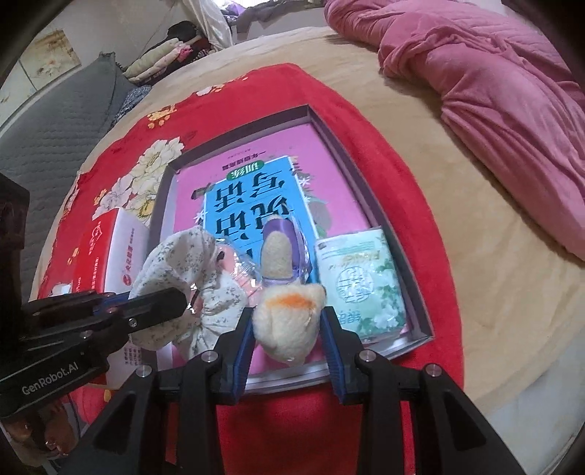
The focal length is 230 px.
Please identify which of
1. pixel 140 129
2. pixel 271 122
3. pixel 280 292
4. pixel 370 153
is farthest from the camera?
pixel 140 129

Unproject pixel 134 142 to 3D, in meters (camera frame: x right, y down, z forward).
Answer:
(-0.438, -0.316, 0.455)

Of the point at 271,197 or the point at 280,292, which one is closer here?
the point at 280,292

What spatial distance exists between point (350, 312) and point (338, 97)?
34.5 centimetres

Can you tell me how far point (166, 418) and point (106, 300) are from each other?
9.1cm

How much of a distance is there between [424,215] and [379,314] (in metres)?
0.102

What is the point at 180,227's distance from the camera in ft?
0.823

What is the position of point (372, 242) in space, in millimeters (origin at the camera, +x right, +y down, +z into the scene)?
(57, -9, 151)

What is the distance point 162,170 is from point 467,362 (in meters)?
0.488

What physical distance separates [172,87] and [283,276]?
1214 mm

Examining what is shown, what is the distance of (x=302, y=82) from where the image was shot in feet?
1.164

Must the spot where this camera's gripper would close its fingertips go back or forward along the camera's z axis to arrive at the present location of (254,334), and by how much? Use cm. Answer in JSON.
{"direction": "back", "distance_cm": 2.3}

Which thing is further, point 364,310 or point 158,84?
point 158,84

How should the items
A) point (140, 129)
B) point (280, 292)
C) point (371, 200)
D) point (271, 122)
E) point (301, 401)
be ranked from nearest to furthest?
point (280, 292) < point (301, 401) < point (371, 200) < point (271, 122) < point (140, 129)

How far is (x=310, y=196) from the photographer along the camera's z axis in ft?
0.709

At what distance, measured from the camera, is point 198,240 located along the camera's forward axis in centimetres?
15.1

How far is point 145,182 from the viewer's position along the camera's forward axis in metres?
0.333

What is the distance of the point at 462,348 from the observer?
0.122m

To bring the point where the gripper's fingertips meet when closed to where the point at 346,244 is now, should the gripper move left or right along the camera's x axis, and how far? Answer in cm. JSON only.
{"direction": "right", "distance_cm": 3.8}

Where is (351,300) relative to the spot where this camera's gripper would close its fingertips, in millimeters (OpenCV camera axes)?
(37, -8, 5)

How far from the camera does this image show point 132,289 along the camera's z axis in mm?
117

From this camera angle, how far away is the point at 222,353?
81 millimetres

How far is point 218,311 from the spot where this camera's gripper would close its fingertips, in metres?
0.059

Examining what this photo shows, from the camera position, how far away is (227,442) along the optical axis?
0.430 ft

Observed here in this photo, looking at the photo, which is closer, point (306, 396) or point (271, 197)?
point (306, 396)

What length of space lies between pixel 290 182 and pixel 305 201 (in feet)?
0.114

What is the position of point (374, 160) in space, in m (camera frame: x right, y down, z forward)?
(0.090, -0.101, 0.212)
